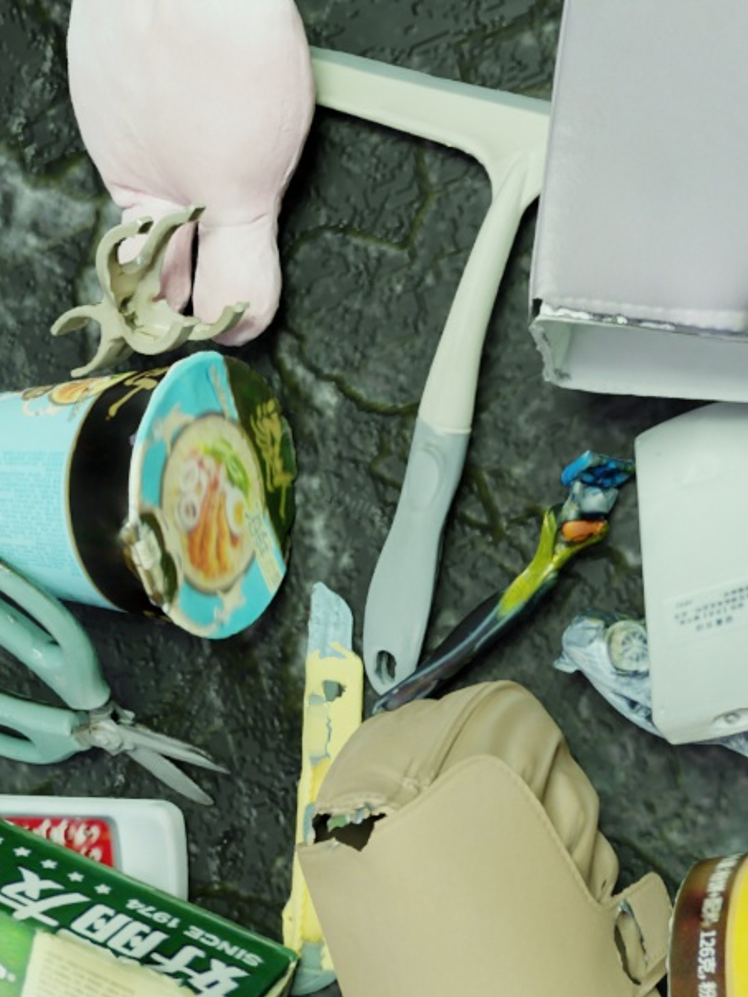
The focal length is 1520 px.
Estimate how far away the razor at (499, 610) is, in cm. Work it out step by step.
Opposite edges: (603, 455), (394, 709)
Actual size across the view ≈ 12.5 cm
Size in the image = √((603 - 394)² + (709 - 455)²) = 329 px
Distance from the camera = focal length × actual size / size in the image = 1520 × 12.5 / 329 = 57.8 cm
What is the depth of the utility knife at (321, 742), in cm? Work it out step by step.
Opposite edges: (340, 596), (306, 994)
Actual size across the view ≈ 16.7 cm
Size in the image = √((340 - 306)² + (994 - 596)²) = 399 px
Distance from the camera = focal length × actual size / size in the image = 1520 × 16.7 / 399 = 63.6 cm
